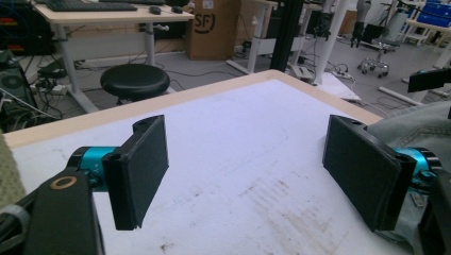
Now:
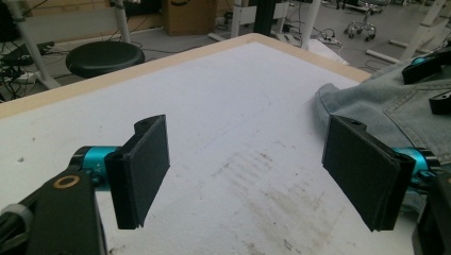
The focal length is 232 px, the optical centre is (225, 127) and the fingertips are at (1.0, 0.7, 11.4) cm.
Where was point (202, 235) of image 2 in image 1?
[232, 242]
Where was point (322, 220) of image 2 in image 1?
[329, 241]
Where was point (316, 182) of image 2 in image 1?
[325, 209]
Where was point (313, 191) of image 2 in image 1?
[322, 216]
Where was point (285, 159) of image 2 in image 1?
[299, 187]
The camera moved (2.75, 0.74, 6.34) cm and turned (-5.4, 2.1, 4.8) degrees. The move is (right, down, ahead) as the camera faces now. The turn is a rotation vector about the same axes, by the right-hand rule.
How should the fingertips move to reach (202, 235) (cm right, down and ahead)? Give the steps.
Match in image 1: (232, 242)
Lens distortion: small
Corrected for the turn = (232, 242) rotated by (5.4, -2.1, -4.8) degrees = (232, 215)
Shift in x = 232 - 202 = 30 px
Pixels from centre = 232 - 225 = 7 px
Depth = (focal length * move right - pixels from centre * move ahead) / shift = (232 * 2.75 - 7 * 6.34) / 30 = (638 - 44.38) / 30 = 593.62 / 30 = 19.8 cm
Right of the camera = (x - centre x) * depth / focal length = (202 - 225) * 19.8 / 232 = -2.0 cm
Down from the camera = (y - centre y) * depth / focal length = (235 - 127) * 19.8 / 232 = 9.2 cm
Offset = (right, down, depth) - fingertips = (-2.0, 9.2, 19.8) - (1.0, 0.7, 11.4) = (-3.0, 8.5, 8.4) cm
Between the fingers? no
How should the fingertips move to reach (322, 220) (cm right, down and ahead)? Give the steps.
Match in image 1: (329, 241)
Lens distortion: small
Corrected for the turn = (329, 241) rotated by (5.4, -2.1, -4.8) degrees = (323, 205)
Shift in y = 205 - 220 = -15 px
Pixels from centre = 205 - 127 = 78 px
Depth = (focal length * move down - pixels from centre * move ahead) / shift = (232 * 0.74 - 78 * 6.34) / (-15) = (171.68 - 494.52) / (-15) = -322.84 / (-15) = 21.5 cm
Right of the camera = (x - centre x) * depth / focal length = (322 - 225) * 21.5 / 232 = 9.0 cm
Down from the camera = (y - centre y) * depth / focal length = (220 - 127) * 21.5 / 232 = 8.6 cm
Offset = (right, down, depth) - fingertips = (9.0, 8.6, 21.5) - (1.0, 0.7, 11.4) = (8.0, 7.9, 10.1) cm
Between the fingers? no
